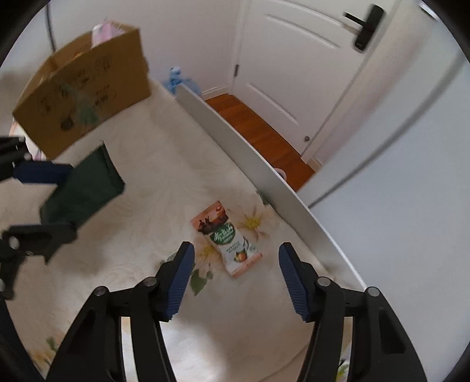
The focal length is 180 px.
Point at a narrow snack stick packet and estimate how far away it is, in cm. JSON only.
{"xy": [238, 255], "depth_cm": 12.9}
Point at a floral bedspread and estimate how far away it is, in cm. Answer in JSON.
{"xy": [234, 329], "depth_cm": 11.0}
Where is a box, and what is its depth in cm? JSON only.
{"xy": [102, 84], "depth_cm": 12.1}
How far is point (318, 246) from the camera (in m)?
0.130
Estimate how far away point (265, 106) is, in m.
1.126
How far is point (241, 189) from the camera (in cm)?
14.9
